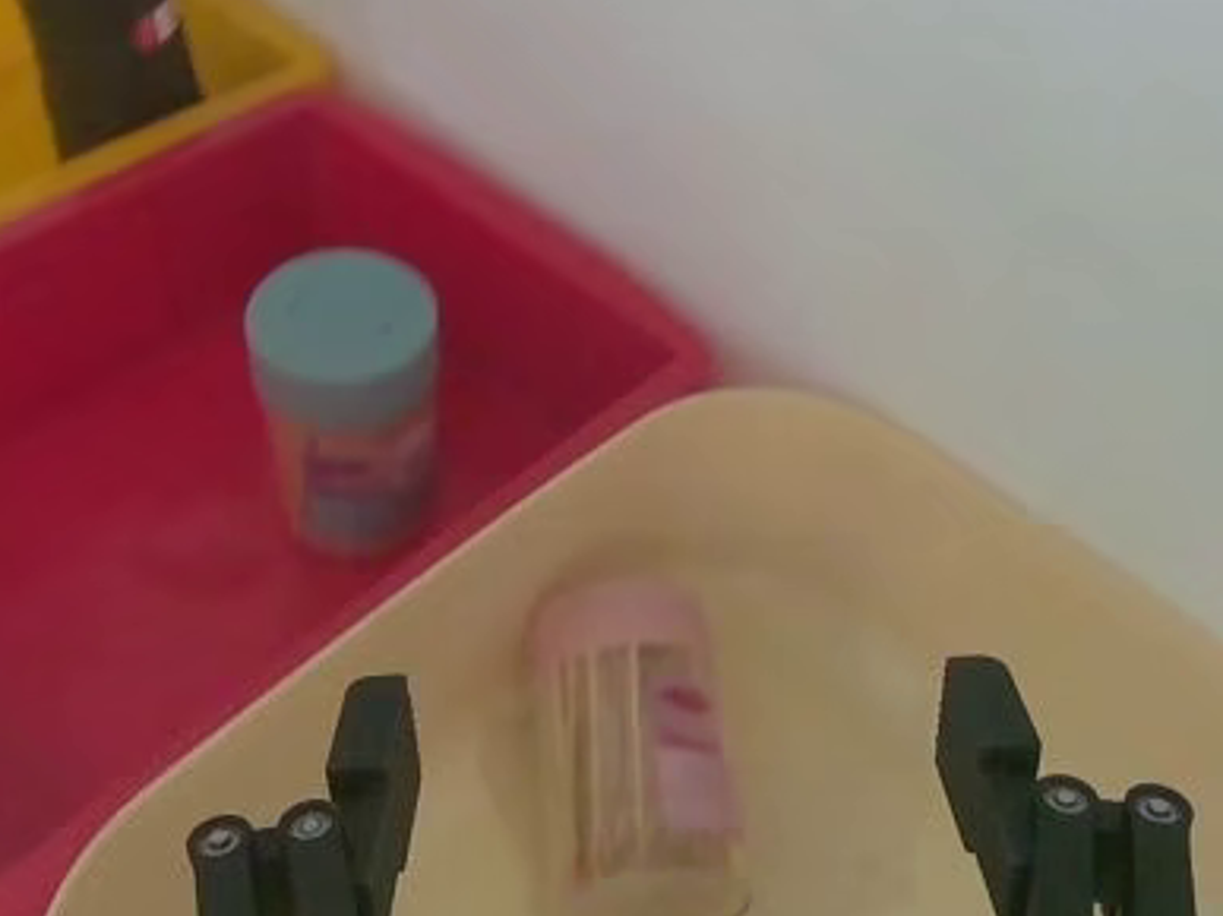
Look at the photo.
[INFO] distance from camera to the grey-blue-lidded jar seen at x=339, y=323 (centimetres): 31.8
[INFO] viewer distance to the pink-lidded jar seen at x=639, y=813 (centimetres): 28.5
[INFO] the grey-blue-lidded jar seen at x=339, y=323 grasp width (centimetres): 4.4
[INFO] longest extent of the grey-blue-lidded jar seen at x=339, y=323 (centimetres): 8.8
